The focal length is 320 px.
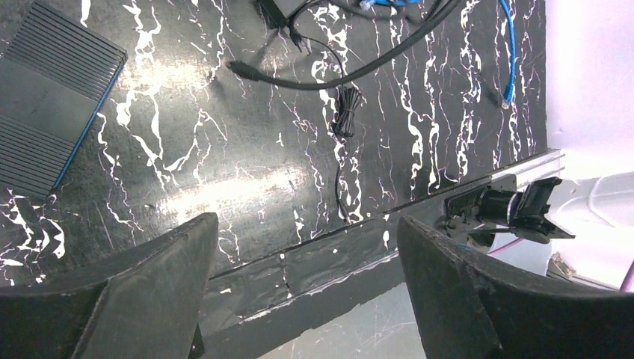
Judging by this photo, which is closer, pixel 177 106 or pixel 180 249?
pixel 180 249

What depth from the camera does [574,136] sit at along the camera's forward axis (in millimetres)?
678

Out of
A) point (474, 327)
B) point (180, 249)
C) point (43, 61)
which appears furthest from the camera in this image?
point (43, 61)

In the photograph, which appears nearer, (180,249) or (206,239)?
(180,249)

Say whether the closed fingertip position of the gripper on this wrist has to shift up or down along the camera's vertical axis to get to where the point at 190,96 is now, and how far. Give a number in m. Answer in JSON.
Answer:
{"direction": "up", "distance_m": 0.104}

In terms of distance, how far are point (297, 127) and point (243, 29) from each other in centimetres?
12.0

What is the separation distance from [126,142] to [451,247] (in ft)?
0.987

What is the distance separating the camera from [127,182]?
0.306 m

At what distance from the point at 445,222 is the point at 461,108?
19.0 cm

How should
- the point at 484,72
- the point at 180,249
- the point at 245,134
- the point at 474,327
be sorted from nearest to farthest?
the point at 474,327 < the point at 180,249 < the point at 245,134 < the point at 484,72

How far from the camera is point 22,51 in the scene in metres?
0.239

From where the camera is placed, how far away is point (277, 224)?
389 mm

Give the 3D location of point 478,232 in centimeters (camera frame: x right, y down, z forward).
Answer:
(29.8, 8.8, 57.2)

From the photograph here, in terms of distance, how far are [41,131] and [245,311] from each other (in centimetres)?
27.1

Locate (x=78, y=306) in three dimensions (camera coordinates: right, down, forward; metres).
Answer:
(-0.044, 0.024, 0.061)

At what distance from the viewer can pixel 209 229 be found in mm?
137

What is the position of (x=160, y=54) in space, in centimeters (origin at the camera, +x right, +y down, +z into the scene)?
(-14.4, -12.2, 30.6)

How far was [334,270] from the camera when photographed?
0.443m

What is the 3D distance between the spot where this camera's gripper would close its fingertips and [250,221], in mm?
233

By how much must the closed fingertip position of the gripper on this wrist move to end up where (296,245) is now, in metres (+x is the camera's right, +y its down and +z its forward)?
(-0.016, 0.062, 0.260)

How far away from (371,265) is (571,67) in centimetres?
59.0

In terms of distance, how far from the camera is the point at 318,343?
0.439 metres

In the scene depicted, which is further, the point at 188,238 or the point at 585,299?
the point at 188,238

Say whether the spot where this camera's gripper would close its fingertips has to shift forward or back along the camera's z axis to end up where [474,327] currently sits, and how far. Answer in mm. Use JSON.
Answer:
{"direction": "back", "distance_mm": 71}

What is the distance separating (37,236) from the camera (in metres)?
0.276

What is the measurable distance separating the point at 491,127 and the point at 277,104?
1.364 ft

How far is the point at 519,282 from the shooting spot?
0.072m
